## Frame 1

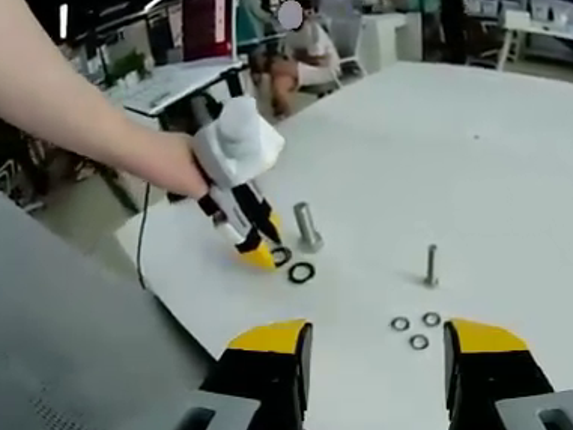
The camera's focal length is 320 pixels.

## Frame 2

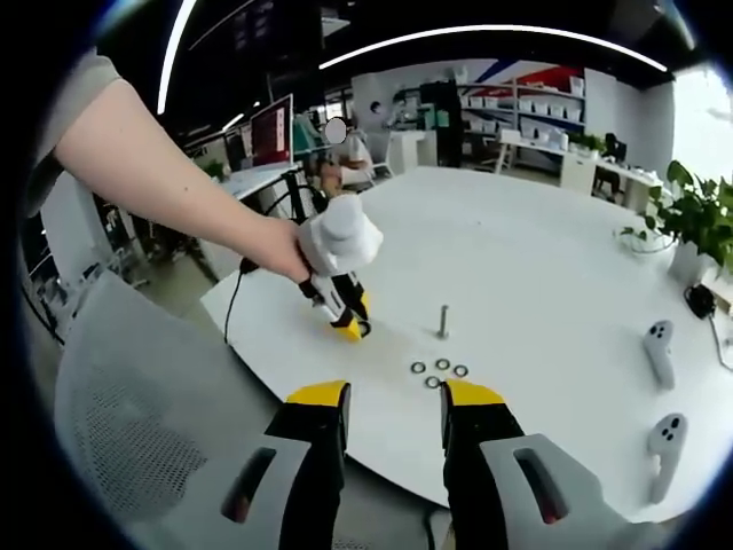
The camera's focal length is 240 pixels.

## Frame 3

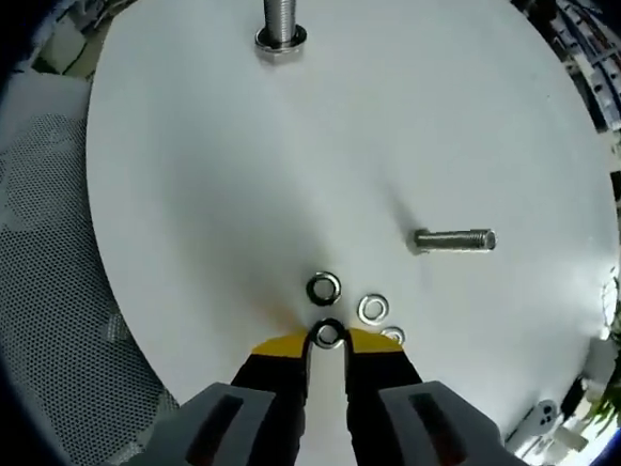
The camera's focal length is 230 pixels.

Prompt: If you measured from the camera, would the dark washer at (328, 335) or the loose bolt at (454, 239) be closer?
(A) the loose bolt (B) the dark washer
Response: A

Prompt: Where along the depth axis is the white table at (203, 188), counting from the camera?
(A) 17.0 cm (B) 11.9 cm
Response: B

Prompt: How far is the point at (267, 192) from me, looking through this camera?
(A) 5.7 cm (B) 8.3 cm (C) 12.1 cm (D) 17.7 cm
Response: C

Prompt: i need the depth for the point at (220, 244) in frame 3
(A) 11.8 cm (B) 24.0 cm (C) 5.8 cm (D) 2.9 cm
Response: A

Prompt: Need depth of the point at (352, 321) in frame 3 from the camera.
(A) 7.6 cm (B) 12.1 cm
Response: B

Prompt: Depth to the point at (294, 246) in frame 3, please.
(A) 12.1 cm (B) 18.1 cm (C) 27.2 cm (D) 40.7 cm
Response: A

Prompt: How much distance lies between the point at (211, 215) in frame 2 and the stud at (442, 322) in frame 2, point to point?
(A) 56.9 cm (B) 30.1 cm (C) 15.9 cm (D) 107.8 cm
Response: B

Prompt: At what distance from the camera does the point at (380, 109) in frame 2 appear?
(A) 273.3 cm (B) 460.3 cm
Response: B

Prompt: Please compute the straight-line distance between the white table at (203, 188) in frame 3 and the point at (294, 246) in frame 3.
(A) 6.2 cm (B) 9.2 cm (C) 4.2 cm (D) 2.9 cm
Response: A

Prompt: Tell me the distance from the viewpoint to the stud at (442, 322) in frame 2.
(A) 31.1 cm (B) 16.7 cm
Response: A

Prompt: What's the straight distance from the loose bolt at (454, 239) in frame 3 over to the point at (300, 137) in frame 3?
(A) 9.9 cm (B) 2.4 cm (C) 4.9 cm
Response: A

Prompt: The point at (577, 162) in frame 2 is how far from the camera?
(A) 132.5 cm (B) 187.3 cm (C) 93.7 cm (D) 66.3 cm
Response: B

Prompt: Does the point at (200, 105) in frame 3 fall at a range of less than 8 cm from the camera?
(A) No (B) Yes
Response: A

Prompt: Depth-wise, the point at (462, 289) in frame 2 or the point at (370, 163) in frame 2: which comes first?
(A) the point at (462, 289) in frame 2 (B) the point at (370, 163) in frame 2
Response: A

